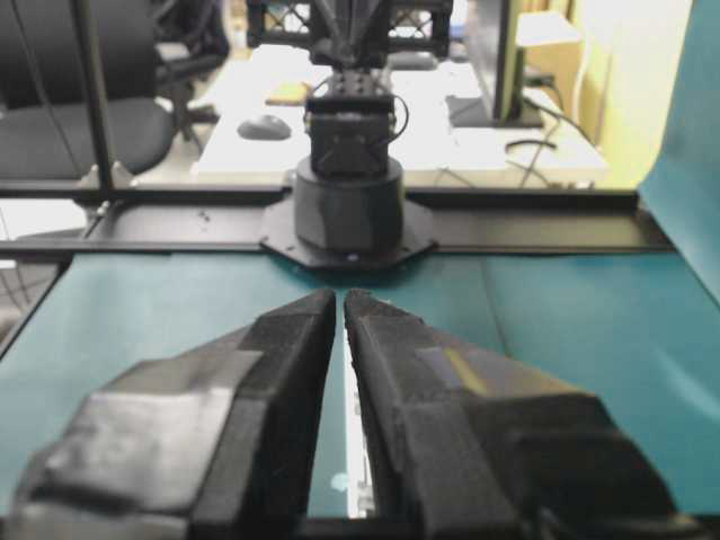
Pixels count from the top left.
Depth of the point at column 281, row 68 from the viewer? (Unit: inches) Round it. 63 inches or so.
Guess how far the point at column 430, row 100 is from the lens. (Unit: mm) Maybe 1403 millimeters.
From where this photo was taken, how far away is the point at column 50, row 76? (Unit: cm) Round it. Maybe 193 centimeters.
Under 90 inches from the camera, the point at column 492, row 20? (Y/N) Y
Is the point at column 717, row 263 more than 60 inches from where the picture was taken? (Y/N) N
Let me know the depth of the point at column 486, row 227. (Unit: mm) 877 millimeters, roughly.
